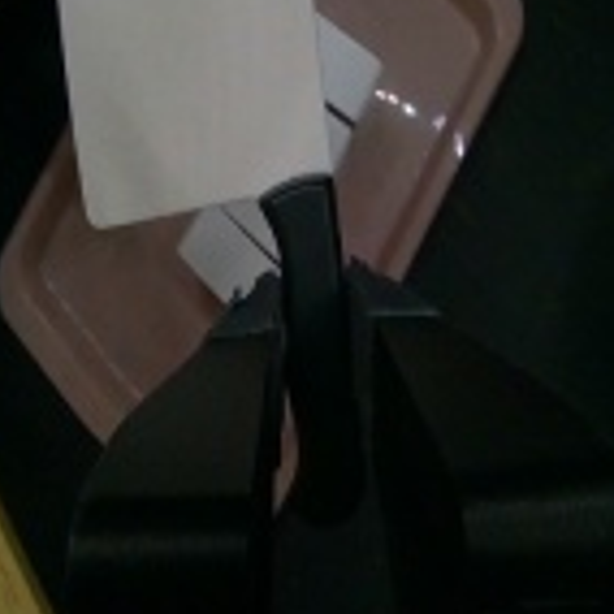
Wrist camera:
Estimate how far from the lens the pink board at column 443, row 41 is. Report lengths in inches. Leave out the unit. 12.5
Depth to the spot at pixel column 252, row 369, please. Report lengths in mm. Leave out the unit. 102
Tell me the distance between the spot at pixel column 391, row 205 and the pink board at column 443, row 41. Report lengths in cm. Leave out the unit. 6.4
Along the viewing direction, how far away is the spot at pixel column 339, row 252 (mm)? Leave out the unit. 126
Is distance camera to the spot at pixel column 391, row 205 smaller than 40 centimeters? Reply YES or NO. YES
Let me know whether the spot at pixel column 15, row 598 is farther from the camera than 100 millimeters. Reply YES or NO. YES
